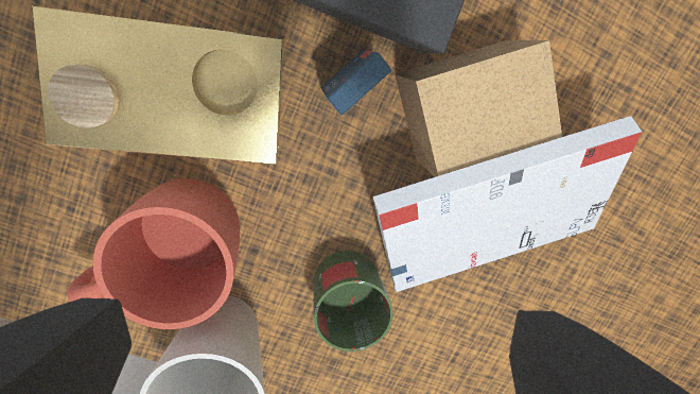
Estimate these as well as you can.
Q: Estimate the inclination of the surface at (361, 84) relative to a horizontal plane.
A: 0°
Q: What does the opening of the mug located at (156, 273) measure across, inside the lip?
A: 2.5 in
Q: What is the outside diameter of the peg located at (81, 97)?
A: 1.2 in
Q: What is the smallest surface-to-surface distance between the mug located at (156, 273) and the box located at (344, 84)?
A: 3.5 in
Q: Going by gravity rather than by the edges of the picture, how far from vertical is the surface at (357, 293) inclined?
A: 90°
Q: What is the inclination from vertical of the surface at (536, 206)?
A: 51°
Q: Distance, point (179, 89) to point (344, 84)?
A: 3.4 in
